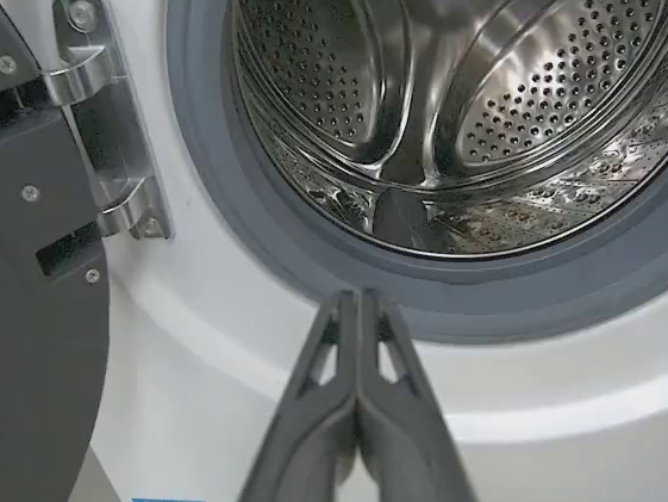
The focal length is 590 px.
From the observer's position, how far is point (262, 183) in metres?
0.366

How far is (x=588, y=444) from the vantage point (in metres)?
0.409

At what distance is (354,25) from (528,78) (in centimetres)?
20.7

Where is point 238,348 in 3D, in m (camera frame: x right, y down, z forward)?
(-0.069, 0.070, 0.418)

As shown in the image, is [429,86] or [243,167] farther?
[429,86]

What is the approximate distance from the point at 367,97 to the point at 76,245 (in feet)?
1.488

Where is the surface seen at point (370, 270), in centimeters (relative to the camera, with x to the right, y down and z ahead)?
(2.5, 1.4, 42.5)

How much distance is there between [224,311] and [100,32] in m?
0.188

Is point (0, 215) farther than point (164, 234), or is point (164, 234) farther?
point (164, 234)

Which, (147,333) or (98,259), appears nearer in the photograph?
(98,259)

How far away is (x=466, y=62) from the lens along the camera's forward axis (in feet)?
2.177

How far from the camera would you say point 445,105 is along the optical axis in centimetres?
69.6

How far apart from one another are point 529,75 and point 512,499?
459mm

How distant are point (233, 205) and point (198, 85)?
0.073 m

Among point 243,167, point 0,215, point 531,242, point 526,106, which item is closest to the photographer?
point 0,215

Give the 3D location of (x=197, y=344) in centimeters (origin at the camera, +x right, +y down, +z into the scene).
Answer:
(-9.5, 6.4, 40.4)

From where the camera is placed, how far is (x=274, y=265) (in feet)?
1.227

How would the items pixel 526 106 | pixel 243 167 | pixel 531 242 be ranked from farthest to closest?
pixel 526 106, pixel 531 242, pixel 243 167

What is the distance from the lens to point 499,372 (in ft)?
1.334

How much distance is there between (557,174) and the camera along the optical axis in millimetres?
671

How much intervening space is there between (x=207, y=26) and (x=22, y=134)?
101 mm

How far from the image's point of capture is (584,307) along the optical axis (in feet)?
1.191

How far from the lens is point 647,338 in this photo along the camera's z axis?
0.375m
